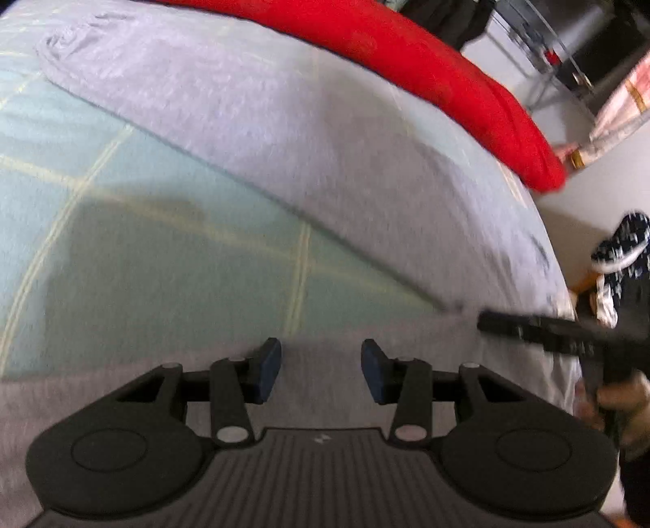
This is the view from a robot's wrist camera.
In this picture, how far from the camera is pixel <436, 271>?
27.1 centimetres, roughly.
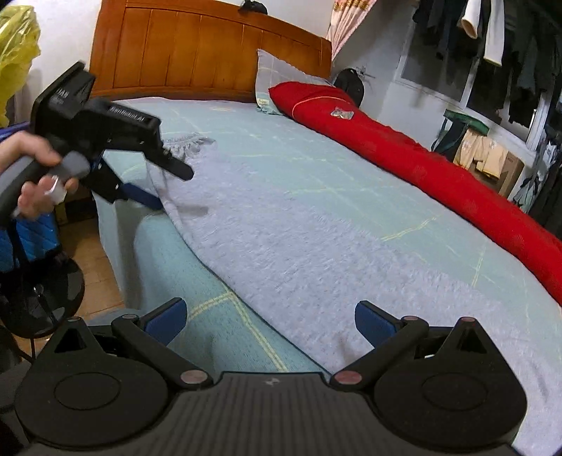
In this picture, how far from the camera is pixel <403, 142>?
95.7 centimetres, roughly.
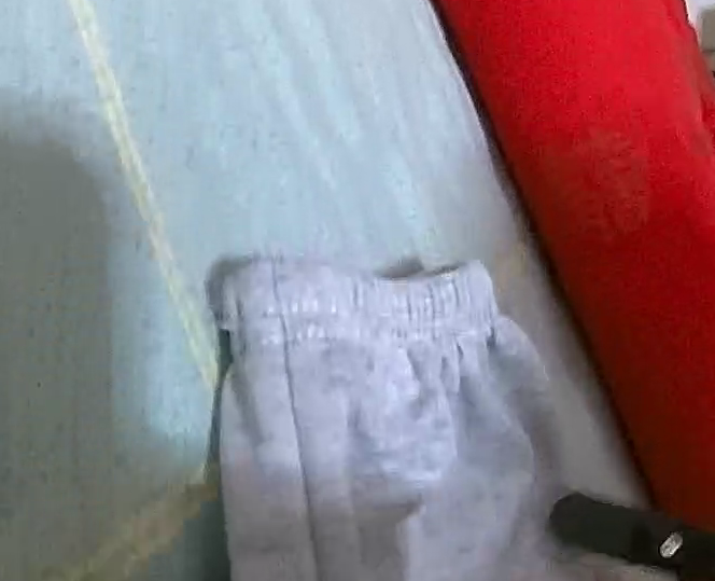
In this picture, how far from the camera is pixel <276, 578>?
15.1 centimetres, roughly.
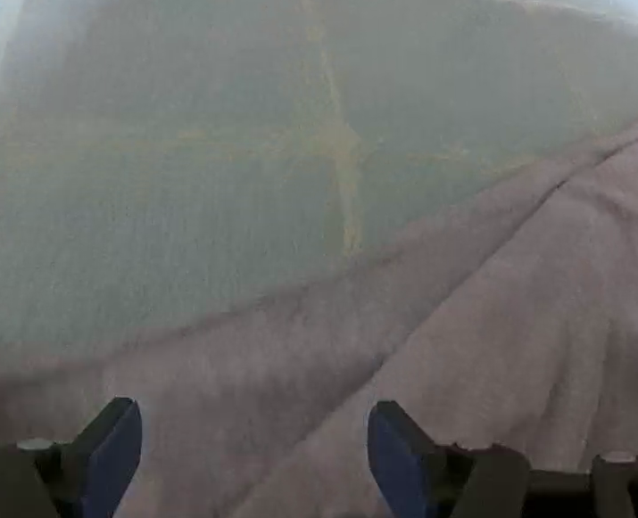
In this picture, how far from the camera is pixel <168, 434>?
18.2 centimetres, roughly.
